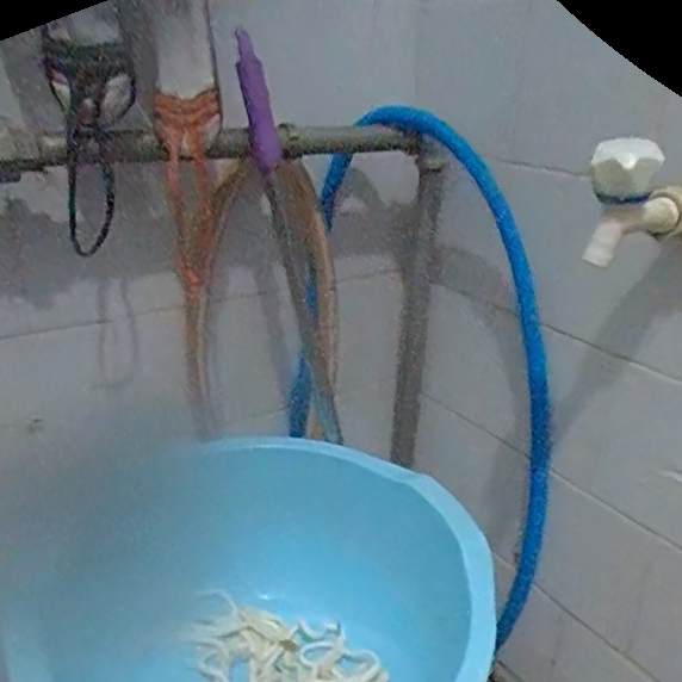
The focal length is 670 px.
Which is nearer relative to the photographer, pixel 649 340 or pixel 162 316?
pixel 649 340

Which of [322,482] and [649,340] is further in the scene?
[322,482]

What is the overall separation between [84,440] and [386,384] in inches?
15.16

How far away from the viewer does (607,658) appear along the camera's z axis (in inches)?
27.45

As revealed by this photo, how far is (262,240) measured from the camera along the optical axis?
2.286 ft

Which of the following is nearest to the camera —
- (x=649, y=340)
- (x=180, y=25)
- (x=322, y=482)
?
(x=180, y=25)

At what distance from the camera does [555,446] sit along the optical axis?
68.2 centimetres

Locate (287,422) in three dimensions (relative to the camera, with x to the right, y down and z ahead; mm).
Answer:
(-64, 99, 811)

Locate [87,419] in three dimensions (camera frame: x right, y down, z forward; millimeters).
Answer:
(-272, 84, 719)

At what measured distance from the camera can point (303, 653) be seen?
25.12 inches

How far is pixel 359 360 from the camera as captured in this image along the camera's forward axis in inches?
33.99

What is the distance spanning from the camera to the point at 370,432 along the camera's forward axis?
36.29 inches

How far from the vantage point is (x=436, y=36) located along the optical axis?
2.352ft

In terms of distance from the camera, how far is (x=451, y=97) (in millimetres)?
730

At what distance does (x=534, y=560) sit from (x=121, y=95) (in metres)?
0.617

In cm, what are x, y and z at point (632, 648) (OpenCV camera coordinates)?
(29.3, 30.9, 67.5)

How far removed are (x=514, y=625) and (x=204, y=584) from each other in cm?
35.4

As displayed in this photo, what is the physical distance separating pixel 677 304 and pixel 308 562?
1.381ft

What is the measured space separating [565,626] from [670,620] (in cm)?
12.1

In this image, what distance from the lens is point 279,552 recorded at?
0.689 metres

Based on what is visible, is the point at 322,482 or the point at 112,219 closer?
the point at 112,219

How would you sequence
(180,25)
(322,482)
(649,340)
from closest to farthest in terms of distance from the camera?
(180,25) → (649,340) → (322,482)

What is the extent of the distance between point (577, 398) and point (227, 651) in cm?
40.8
